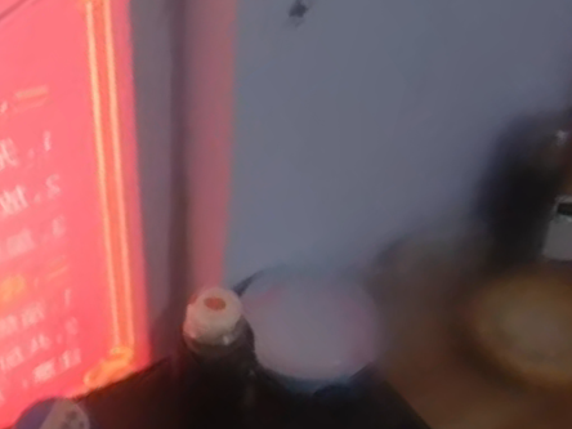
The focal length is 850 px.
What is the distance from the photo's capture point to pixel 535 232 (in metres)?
1.295

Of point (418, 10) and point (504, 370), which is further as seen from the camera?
point (418, 10)

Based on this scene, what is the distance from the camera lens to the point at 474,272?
1320 millimetres

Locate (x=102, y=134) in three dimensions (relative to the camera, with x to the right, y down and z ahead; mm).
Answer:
(-218, -95, 995)

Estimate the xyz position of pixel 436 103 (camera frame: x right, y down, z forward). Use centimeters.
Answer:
(28.6, -21.2, 168.7)

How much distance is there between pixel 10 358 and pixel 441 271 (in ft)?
2.139

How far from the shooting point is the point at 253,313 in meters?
1.070

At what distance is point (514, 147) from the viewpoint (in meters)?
1.244

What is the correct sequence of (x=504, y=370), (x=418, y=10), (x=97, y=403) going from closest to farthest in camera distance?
(x=97, y=403)
(x=504, y=370)
(x=418, y=10)

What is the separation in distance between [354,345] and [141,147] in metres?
0.372

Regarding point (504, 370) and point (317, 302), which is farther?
point (504, 370)

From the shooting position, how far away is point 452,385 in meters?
1.302

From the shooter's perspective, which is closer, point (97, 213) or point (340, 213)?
point (97, 213)

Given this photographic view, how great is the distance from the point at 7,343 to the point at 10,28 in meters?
0.462

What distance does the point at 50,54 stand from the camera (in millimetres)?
884

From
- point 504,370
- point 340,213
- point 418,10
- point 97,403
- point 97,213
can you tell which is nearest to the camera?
point 97,403

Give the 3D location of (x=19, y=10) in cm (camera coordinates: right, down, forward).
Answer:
(-26.4, -20.3, 83.2)

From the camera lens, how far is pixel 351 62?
172.9cm

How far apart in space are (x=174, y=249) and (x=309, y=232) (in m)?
0.780

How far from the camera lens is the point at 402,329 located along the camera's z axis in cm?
131.6

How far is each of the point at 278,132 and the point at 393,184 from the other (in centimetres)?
26.8

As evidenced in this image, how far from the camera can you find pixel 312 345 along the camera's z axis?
1.074 meters

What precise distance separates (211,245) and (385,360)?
35.2 centimetres
